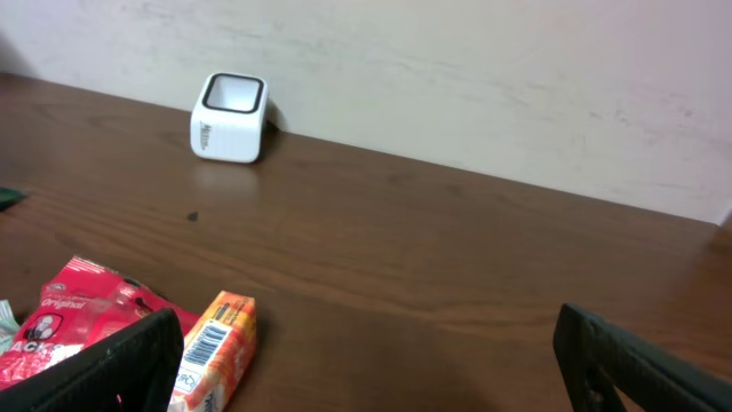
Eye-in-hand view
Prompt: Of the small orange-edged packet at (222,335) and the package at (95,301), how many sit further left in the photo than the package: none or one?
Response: None.

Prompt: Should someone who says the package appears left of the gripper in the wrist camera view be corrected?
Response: No.

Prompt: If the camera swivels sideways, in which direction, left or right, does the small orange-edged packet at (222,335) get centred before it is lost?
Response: Left.

